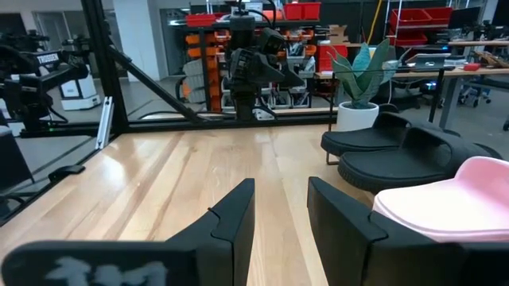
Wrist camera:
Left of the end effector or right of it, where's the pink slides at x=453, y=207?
The side of the gripper that the pink slides at x=453, y=207 is on is the right.
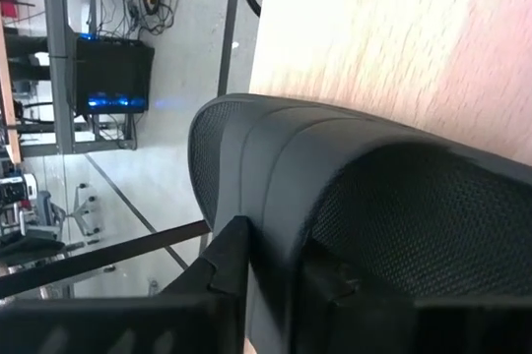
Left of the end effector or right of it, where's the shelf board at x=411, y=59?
The side of the gripper that the shelf board at x=411, y=59 is on is the right.
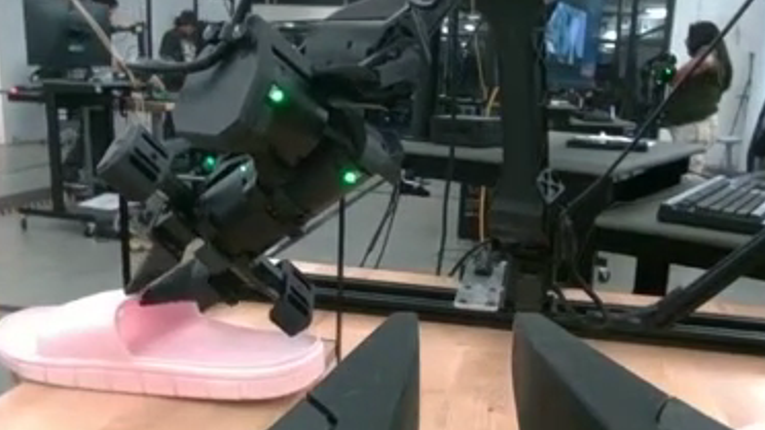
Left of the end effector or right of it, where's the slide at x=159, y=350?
The side of the gripper that the slide at x=159, y=350 is on is the left.
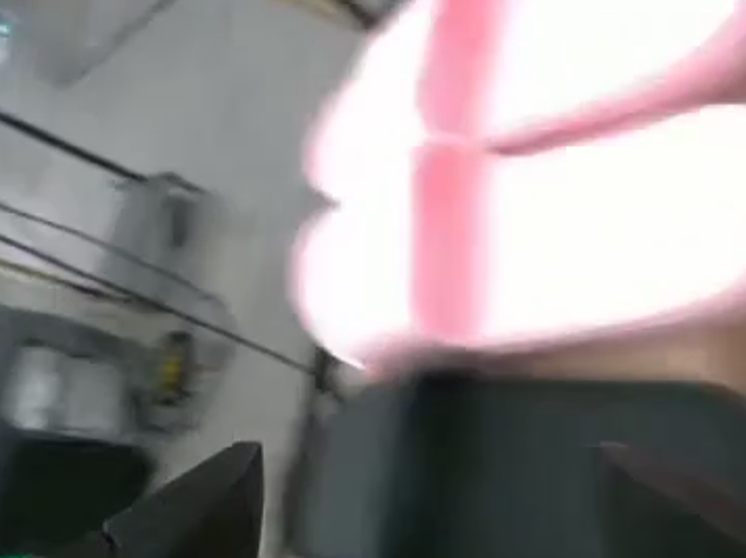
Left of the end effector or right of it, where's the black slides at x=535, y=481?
The side of the gripper that the black slides at x=535, y=481 is on is the right.
